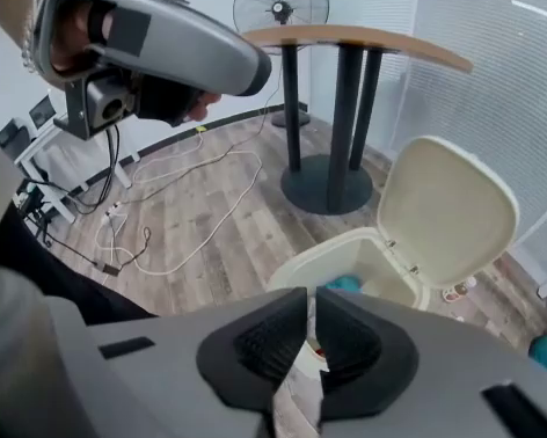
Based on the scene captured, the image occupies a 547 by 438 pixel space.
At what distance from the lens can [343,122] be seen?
1.655 feet

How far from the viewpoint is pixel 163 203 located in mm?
1059

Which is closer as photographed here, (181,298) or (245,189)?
(181,298)

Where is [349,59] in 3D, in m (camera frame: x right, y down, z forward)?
(0.194, -0.454, 0.350)

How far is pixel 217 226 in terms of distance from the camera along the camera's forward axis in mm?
894

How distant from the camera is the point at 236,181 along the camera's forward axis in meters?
1.081

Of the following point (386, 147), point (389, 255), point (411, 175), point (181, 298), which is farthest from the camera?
point (386, 147)

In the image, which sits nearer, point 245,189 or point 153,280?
point 153,280

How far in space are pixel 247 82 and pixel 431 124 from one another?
118.8cm

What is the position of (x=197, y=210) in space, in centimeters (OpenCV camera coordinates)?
(-42.7, -4.4, 97.9)

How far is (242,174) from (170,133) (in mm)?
1036

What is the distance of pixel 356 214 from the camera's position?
815 mm

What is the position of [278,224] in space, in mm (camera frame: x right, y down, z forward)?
(24, 25, 850)

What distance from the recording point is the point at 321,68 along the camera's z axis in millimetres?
1253

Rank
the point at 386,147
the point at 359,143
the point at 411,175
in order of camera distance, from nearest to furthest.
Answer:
1. the point at 411,175
2. the point at 359,143
3. the point at 386,147

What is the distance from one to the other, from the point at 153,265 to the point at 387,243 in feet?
3.205

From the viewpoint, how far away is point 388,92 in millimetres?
817

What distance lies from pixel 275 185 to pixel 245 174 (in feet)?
0.772

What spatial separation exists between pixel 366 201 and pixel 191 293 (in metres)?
0.951

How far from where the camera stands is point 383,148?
3.556 ft

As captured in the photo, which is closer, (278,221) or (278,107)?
(278,221)

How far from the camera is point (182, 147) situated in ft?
4.815

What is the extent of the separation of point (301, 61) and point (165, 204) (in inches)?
70.08
